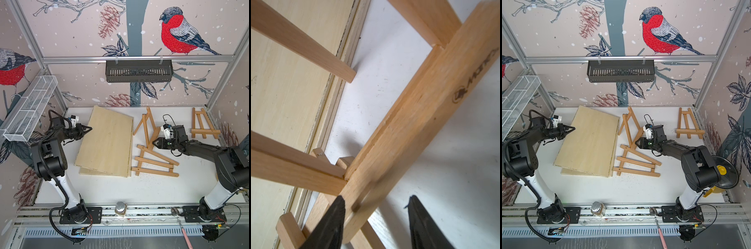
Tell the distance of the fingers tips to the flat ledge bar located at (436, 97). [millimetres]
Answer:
Roughly 76 millimetres.
